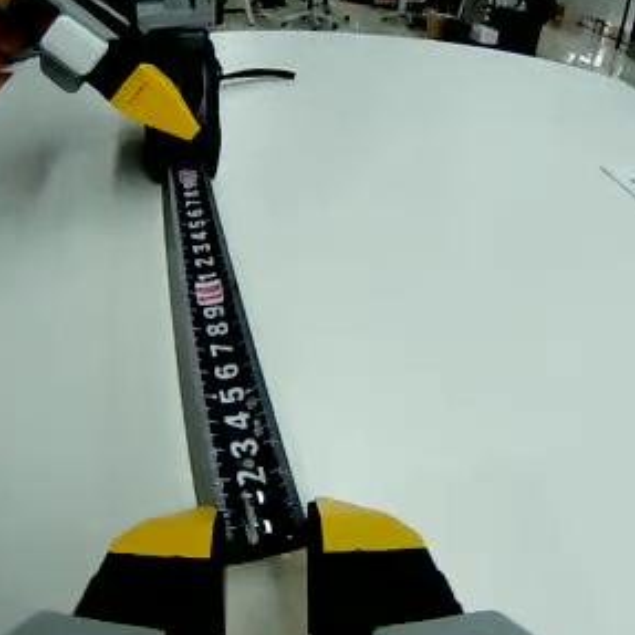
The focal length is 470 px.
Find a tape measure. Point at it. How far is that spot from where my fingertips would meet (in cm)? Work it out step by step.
Where the fingertips would meet: at (287, 500), depth ≈ 12.5 cm
Tape measure: at (235, 445), depth ≈ 13.5 cm
Forward = object depth - fingertip depth = 13.5 - 12.5 = 1.0 cm
Right of the fingertips ≈ -1.5 cm
Down from the fingertips ≈ -1.4 cm
Distance = sqrt(forward^2 + right^2 + down^2) = sqrt(1.0^2 + (-1.5)^2 + (-1.4)^2) = 2.3 cm
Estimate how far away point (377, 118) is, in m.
0.373
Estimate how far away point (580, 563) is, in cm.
11.5
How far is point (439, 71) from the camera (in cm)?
51.6
